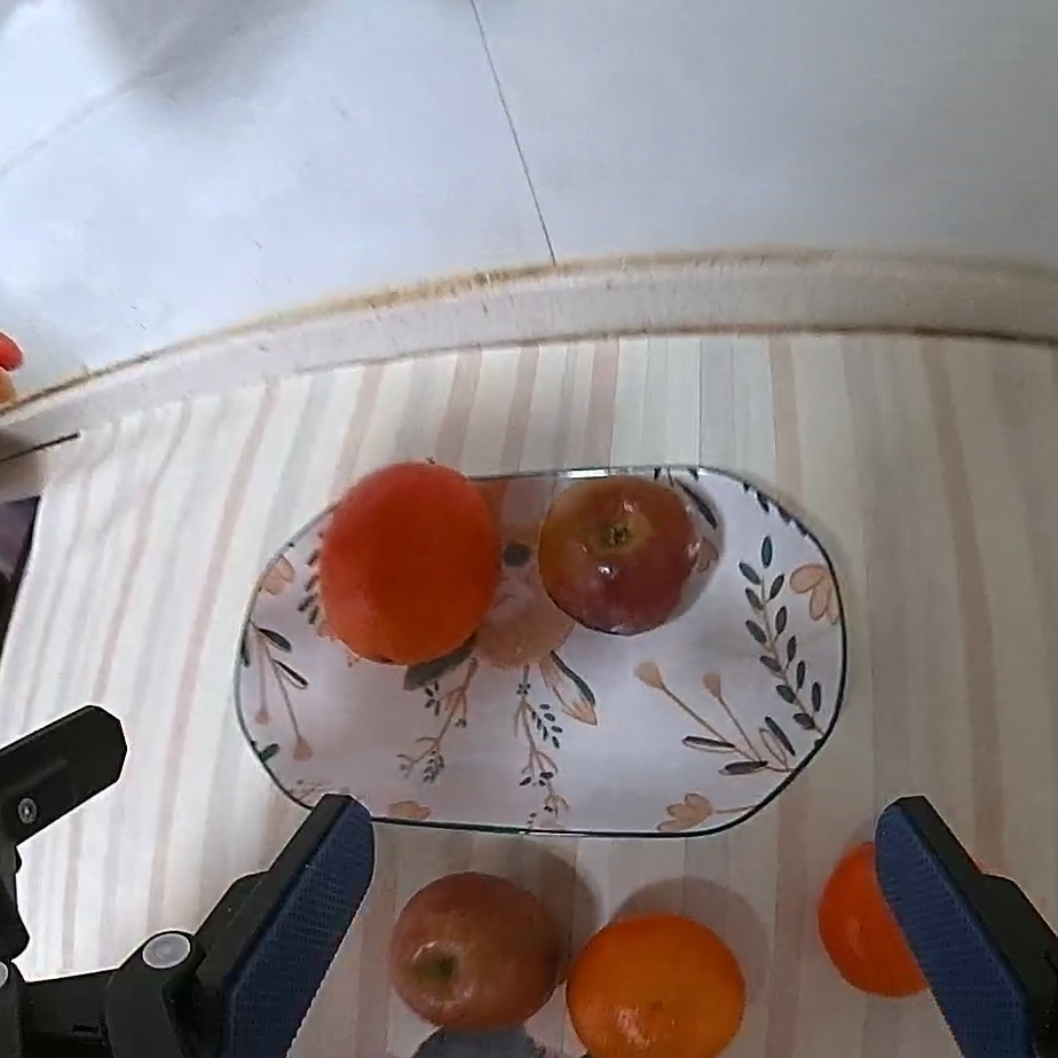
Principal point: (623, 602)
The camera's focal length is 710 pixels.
position of the reddish apple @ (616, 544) wrt camera, x right, y up, z backward, units cm? (-0.1, 2.5, -25.9)
